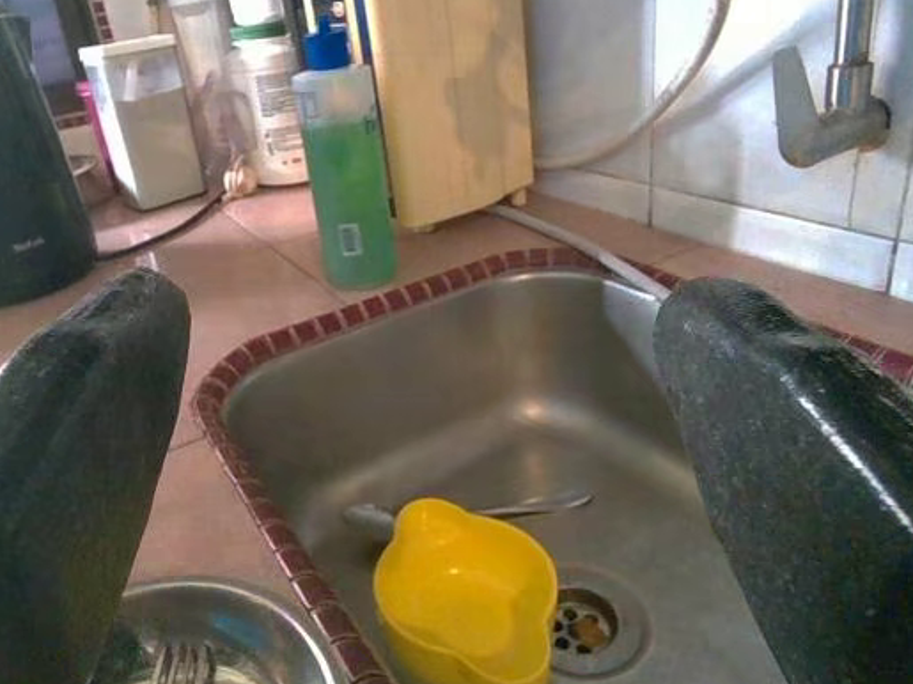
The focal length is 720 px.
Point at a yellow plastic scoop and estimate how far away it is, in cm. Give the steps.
Location: (472, 596)
Opposite edges: (374, 600), (557, 600)
Apparent size = 557 - 374 = 183 px
True size ≈ 10.6 cm
Depth = focal length · true size / apparent size = 720 · 10.6 / 183 = 41.7 cm
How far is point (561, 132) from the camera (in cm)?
66.9
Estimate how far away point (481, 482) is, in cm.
57.9
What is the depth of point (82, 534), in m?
0.067
